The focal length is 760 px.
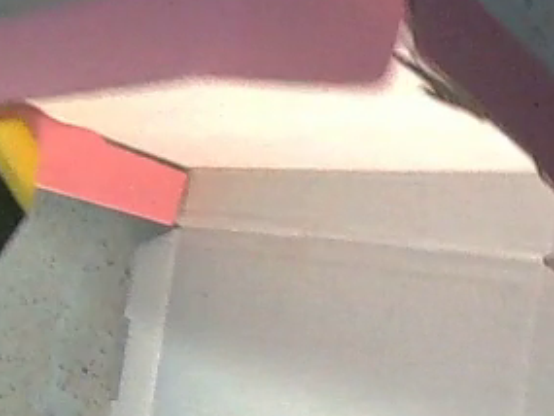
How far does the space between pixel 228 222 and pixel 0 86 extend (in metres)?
0.147

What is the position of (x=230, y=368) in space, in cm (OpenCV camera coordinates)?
(-1.9, 6.8, 32.6)

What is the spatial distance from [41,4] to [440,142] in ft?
1.187

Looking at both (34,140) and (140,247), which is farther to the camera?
(140,247)

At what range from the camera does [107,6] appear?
0.177 metres

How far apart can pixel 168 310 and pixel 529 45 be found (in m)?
0.205

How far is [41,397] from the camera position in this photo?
43.6 cm

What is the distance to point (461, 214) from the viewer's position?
24.9 cm

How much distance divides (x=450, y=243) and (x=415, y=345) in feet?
0.122

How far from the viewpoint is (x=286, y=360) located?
0.302 m

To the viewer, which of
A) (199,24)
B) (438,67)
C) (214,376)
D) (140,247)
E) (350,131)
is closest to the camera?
(438,67)

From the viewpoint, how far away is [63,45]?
18.7cm

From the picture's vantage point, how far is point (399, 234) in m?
0.268

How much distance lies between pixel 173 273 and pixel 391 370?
137 millimetres

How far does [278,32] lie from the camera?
0.136 m

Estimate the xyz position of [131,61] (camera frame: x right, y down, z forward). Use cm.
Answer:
(-2.9, -3.0, 16.3)

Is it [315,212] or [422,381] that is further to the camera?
[315,212]

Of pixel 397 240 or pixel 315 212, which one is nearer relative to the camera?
pixel 397 240

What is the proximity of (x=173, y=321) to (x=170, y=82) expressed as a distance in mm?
223

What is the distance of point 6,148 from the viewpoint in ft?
0.951

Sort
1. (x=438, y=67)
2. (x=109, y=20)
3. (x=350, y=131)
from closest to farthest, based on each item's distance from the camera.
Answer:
(x=438, y=67)
(x=109, y=20)
(x=350, y=131)

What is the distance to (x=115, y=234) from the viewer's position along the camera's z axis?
1.336 ft

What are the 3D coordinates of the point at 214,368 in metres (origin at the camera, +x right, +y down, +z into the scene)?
(-0.026, 0.069, 0.333)
